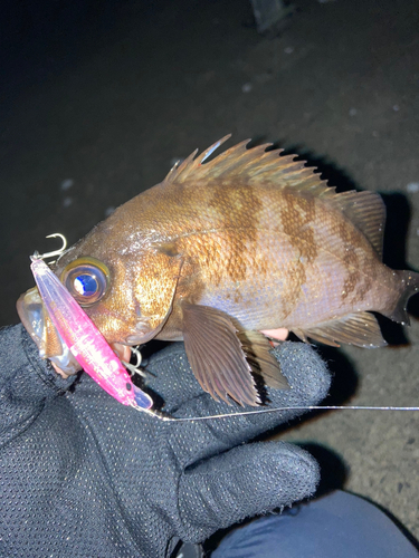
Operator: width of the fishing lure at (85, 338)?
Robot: about 10mm
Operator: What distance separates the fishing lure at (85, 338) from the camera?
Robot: about 149mm
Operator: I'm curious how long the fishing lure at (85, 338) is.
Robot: about 55mm
